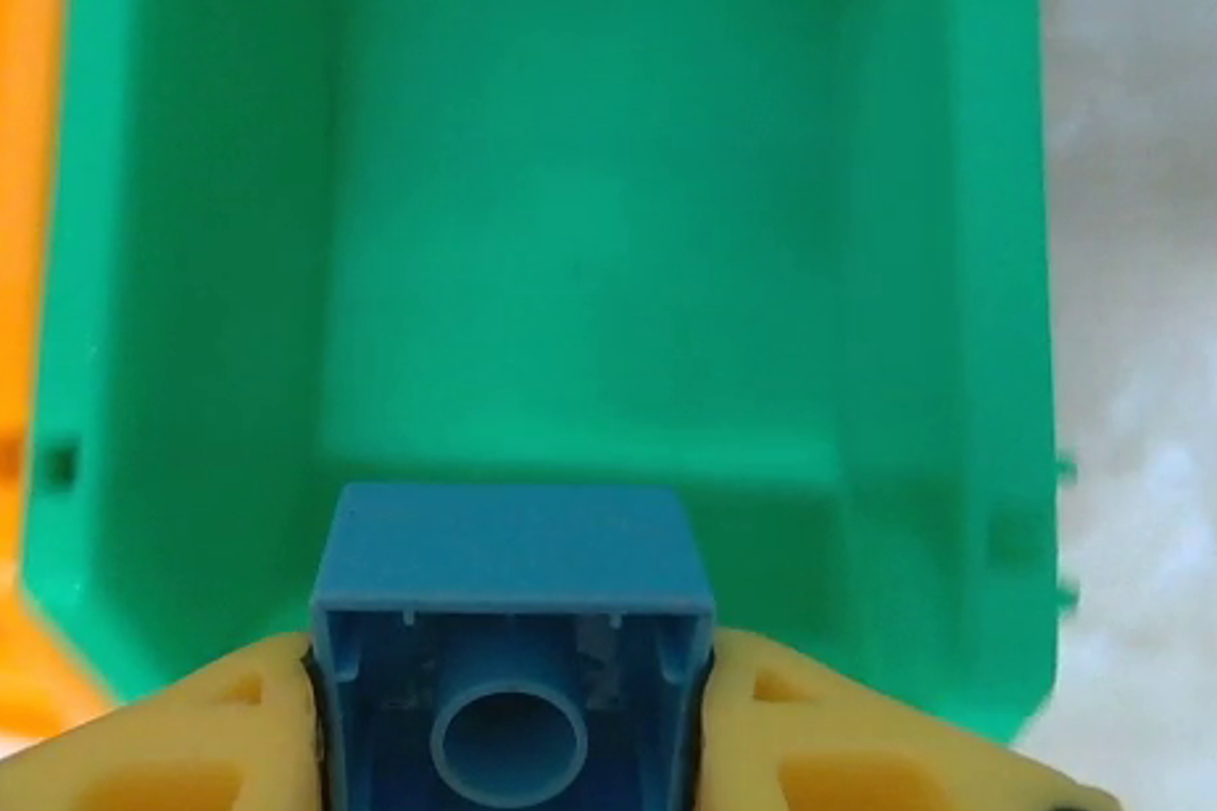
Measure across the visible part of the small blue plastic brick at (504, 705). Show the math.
Actual span: about 2.8 cm
Edge pixels: (325, 705), (694, 705)
Span in pixels = 694 - 325 = 369 px
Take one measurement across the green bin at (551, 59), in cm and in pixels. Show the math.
Actual span: about 11.9 cm
Edge pixels: (56, 198), (1041, 198)
Span in pixels = 1041 - 56 = 985 px
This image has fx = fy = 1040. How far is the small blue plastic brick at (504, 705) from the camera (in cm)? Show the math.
Distance from the camera = focal length * actual span / span in pixels = 1040 * 2.8 / 369 = 7.9 cm
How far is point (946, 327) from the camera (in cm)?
11.9
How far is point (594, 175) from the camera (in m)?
0.199
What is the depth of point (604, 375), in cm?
19.6
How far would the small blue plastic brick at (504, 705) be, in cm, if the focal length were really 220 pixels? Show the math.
Distance from the camera = focal length * actual span / span in pixels = 220 * 2.8 / 369 = 1.7 cm
